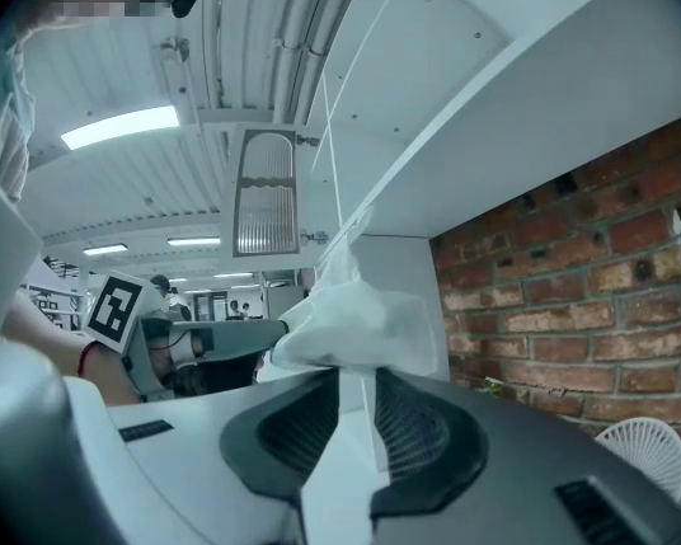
Q: How much further from the lens than pixel (261, 255) is pixel (248, 296)?
A: About 373.1 cm further away.
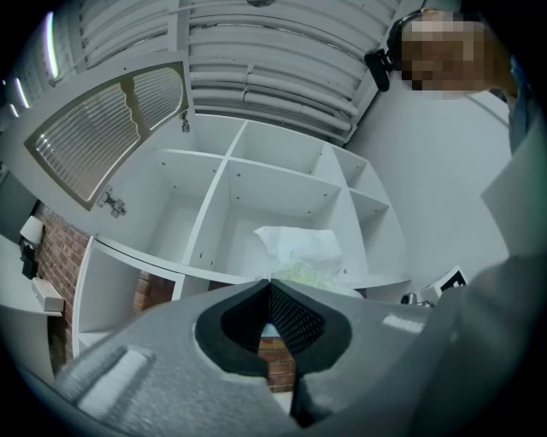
Q: How much further from the lens than pixel (169, 155) is pixel (238, 101)?
A: About 50.6 cm further away.
